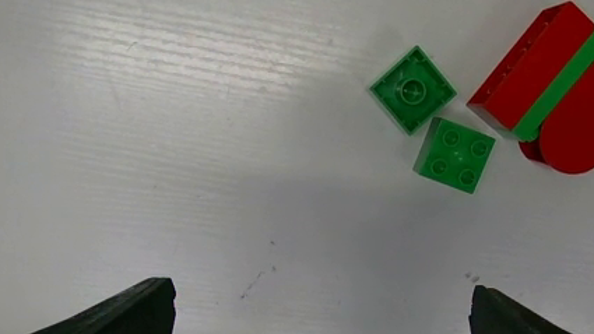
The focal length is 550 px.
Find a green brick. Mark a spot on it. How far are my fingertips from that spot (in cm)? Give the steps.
Where the fingertips would meet: pixel (318, 295), depth ≈ 14.9 cm
Green brick: pixel (414, 90), depth ≈ 28.1 cm
Forward = object depth − fingertip depth = 28.1 − 14.9 = 13.2 cm
Right of the fingertips ≈ 4.4 cm
Down from the fingertips ≈ -9.0 cm
Straight-line distance = √(forward² + right² + down²) = √(13.2² + 4.4² + (-9.0)²) = 16.6 cm
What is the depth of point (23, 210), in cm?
30.1
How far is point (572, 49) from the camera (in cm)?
26.5
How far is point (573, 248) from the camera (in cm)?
32.3
